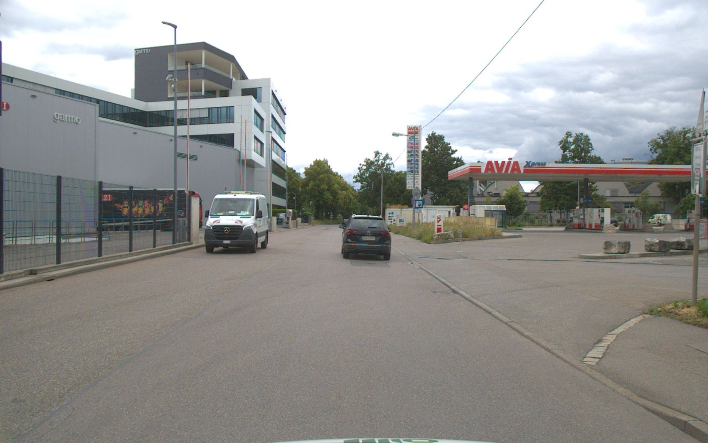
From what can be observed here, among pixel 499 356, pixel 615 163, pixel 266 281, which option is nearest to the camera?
pixel 499 356

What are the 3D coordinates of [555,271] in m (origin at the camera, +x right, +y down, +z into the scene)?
(5.66, 1.46, 17.20)

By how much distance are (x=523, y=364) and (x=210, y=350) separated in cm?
353

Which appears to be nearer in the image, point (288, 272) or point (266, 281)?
point (266, 281)

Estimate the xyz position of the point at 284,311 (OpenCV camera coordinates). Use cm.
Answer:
(-125, 147, 988)

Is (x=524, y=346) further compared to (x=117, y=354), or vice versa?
(x=524, y=346)

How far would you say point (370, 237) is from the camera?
21.7 meters

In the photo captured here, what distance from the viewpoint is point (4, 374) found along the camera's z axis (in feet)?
18.7

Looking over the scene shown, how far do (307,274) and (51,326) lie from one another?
8.26 metres

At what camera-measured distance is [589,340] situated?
7953 mm

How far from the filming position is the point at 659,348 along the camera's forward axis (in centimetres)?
719

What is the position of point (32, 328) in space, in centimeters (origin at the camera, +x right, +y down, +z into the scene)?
(-430, 138, 781)

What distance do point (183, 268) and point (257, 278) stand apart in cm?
334

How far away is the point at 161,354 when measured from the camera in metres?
6.51

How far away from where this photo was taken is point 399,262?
20948 mm

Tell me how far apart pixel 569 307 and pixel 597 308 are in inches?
18.3

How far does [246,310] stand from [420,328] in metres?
2.94

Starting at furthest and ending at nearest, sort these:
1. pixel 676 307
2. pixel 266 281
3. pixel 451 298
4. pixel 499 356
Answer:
pixel 266 281 > pixel 451 298 > pixel 676 307 > pixel 499 356

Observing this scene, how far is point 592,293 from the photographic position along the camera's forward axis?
41.2ft

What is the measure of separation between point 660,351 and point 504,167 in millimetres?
43712

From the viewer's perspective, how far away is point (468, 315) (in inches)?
394

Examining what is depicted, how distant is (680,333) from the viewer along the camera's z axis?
7946mm
